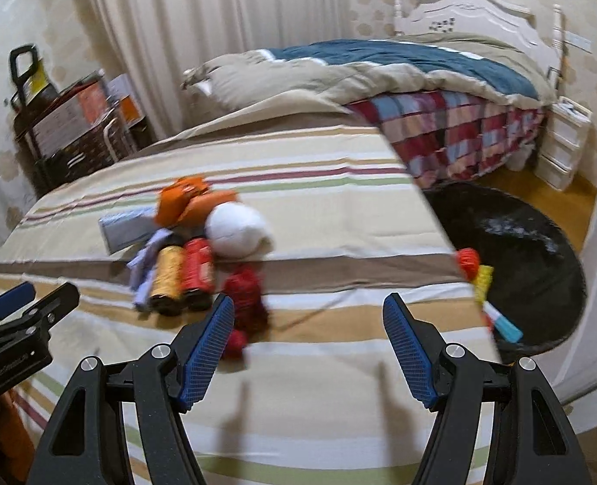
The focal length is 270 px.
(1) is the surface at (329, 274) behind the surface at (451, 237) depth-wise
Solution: No
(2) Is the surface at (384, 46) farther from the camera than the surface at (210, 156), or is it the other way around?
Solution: The surface at (384, 46)
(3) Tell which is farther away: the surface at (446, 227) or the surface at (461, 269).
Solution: The surface at (446, 227)
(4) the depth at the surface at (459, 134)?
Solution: 675 mm
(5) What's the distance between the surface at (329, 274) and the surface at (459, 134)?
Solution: 773 mm
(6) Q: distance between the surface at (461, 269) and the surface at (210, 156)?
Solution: 334 mm
